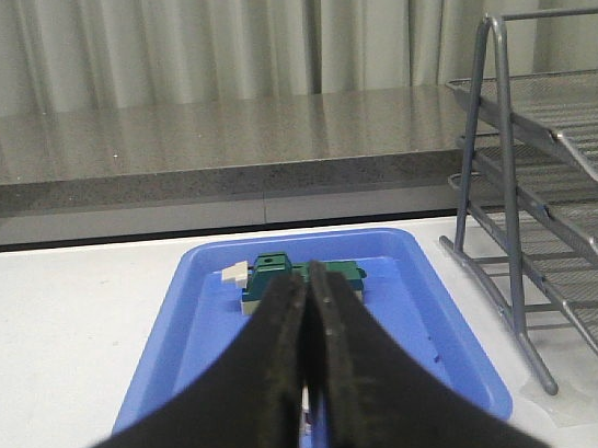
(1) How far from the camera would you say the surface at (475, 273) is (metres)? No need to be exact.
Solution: Roughly 0.54 m.
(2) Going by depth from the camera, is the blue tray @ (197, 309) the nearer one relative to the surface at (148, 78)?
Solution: Yes
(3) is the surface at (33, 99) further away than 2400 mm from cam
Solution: No
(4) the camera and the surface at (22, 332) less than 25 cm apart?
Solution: No
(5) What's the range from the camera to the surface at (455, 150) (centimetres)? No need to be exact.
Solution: Looks like 70 cm.
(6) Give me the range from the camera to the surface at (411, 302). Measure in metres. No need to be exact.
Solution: Somewhere near 0.53 m.
